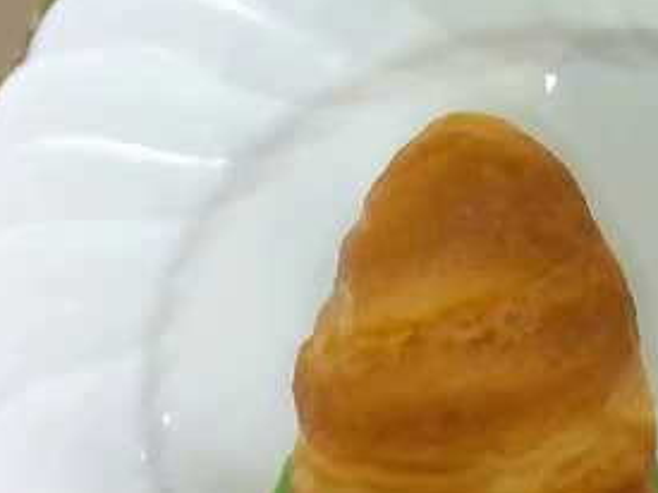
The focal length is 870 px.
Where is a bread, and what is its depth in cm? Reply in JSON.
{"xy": [470, 405], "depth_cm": 10.5}
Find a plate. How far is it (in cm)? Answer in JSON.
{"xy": [125, 187], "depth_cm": 13.3}
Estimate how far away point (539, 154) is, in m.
0.115
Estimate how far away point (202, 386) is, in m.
0.145
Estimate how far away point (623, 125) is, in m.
0.127
